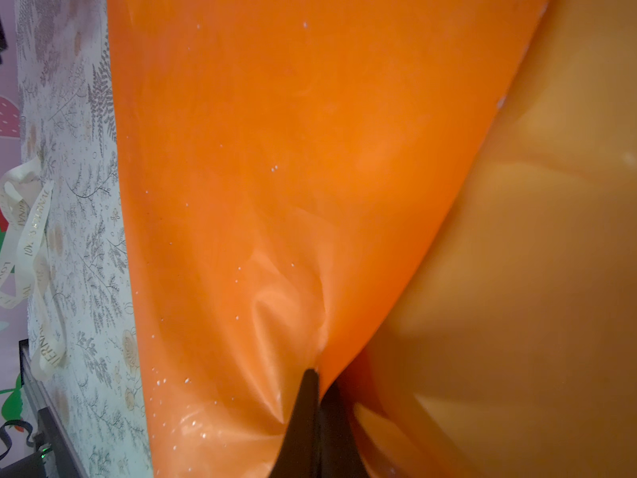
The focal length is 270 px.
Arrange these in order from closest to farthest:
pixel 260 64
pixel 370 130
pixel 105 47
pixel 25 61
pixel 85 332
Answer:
pixel 370 130 → pixel 260 64 → pixel 105 47 → pixel 85 332 → pixel 25 61

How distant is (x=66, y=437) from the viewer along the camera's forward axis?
0.349m

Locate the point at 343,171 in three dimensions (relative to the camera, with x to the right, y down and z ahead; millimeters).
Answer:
(7, -18, 77)

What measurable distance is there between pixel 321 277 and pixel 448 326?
0.039 m

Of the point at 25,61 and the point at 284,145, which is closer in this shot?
the point at 284,145

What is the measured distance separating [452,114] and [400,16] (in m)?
0.027

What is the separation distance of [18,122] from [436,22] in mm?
747

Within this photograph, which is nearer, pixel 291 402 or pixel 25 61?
pixel 291 402

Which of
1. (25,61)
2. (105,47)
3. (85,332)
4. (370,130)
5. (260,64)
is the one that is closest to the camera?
(370,130)

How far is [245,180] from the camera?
0.102 meters

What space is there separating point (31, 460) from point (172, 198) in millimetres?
450

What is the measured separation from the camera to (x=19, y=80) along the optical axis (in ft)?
1.439

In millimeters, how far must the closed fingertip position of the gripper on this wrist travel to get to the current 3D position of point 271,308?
30

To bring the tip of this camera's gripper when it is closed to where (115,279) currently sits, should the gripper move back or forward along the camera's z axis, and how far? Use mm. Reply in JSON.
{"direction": "forward", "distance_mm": 127}

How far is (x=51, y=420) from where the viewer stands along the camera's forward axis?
0.385 meters

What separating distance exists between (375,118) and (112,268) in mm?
249

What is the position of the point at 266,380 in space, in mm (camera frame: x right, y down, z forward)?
(-21, 53, 109)

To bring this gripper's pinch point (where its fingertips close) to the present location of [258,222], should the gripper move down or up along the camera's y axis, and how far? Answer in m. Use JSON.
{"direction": "up", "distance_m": 0.054}

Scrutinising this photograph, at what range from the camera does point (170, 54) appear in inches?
5.11

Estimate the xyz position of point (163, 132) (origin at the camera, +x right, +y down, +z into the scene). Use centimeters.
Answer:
(-8.0, -5.2, 13.8)

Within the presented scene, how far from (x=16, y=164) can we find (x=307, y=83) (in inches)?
27.85

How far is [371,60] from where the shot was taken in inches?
2.75

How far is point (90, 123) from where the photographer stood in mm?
241

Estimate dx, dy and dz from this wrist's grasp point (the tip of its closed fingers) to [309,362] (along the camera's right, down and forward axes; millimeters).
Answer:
(-2, -6, 3)

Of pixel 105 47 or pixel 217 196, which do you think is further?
pixel 105 47

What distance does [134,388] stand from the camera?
0.211 metres

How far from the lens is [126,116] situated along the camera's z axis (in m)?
0.170
